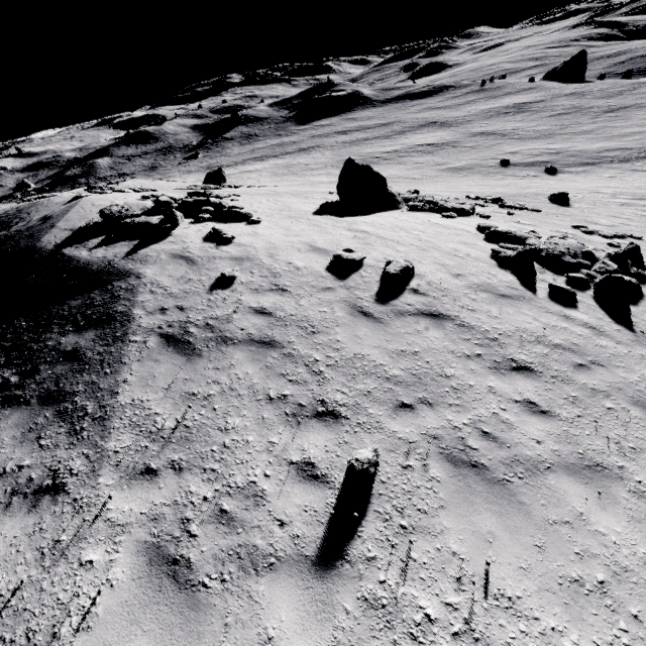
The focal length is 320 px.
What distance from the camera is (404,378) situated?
20.5ft

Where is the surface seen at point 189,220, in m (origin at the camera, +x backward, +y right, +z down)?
(-12.91, -5.35, -4.10)

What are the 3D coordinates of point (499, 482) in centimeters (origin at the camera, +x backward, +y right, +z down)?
(-467, 255, 231)

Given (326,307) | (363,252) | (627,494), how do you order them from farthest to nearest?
(363,252) > (326,307) > (627,494)

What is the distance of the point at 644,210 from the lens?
19953mm

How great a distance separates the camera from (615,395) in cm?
624

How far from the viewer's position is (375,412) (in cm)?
562

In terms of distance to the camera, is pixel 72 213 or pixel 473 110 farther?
pixel 473 110

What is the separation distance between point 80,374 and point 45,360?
1.37 meters

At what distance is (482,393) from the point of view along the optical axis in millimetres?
6020

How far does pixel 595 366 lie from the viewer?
22.5 feet

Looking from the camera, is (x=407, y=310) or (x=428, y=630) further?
(x=407, y=310)

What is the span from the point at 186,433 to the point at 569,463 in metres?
6.01

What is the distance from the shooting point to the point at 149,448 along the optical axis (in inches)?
197

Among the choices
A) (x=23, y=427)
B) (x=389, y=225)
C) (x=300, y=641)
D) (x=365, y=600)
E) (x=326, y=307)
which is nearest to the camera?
(x=300, y=641)

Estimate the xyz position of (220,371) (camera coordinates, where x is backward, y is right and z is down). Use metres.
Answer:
(-6.25, -1.98, 0.95)

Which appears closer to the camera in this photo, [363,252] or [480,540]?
[480,540]

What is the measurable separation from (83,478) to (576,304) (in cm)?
1175

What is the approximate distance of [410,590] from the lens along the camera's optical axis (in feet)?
12.0

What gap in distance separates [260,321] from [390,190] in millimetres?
13301

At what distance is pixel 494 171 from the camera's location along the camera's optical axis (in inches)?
1411

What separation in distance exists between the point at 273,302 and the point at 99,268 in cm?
565

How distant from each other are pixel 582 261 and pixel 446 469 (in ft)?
34.8
